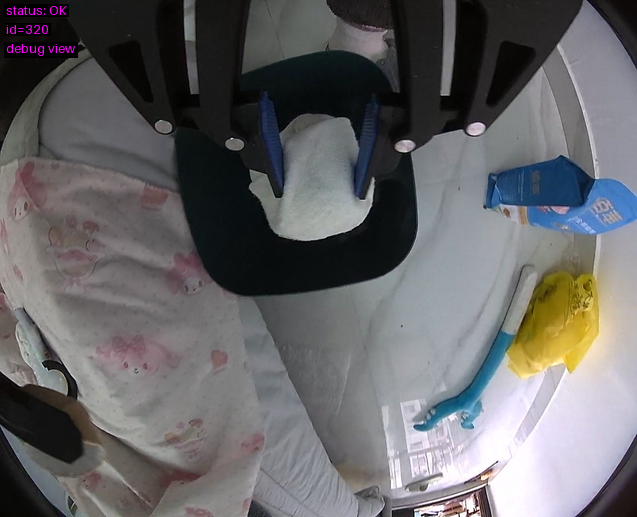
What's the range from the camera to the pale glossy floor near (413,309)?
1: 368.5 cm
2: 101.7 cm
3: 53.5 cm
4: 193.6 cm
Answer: 3
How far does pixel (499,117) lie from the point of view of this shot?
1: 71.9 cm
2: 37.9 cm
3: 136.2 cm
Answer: 2
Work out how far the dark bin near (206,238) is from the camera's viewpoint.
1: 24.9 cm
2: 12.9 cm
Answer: 1
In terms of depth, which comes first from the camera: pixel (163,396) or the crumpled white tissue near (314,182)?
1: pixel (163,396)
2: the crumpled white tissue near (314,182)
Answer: 2
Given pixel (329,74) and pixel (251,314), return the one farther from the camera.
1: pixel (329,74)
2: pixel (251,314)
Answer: 2
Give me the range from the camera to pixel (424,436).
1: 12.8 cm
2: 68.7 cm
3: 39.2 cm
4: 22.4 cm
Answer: 2
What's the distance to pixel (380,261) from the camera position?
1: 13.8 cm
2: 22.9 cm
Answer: 2
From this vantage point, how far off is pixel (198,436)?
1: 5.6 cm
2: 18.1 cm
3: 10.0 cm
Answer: 2
